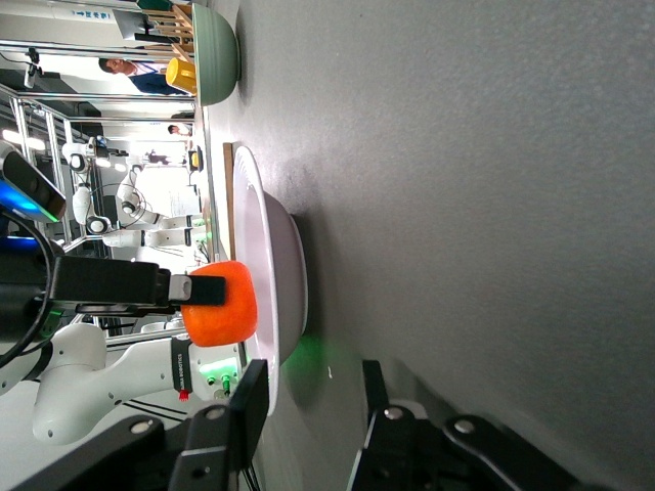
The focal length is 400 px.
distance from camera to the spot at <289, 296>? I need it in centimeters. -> 25.5 cm
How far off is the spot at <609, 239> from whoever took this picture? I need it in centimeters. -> 7.6 cm
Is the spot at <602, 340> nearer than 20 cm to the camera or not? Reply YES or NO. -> YES
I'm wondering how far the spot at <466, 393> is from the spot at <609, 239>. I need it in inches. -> 2.7 in
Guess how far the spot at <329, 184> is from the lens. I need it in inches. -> 9.1 in
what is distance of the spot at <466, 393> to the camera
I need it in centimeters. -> 12.4 cm
